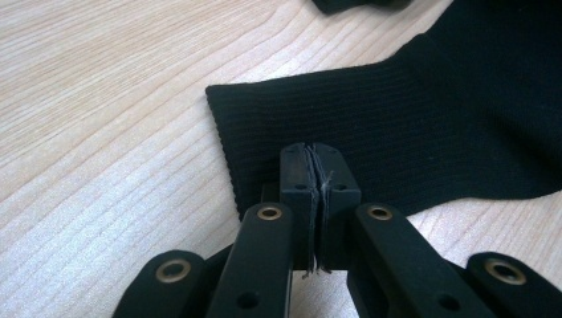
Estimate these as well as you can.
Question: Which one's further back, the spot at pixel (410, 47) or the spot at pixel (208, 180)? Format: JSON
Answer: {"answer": "spot at pixel (410, 47)"}

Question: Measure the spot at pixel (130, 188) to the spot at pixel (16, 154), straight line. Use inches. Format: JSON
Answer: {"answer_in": 1.8}

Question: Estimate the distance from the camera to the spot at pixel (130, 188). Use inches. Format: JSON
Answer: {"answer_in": 4.2}

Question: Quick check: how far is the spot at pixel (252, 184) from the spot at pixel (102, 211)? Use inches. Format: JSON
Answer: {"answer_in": 2.1}

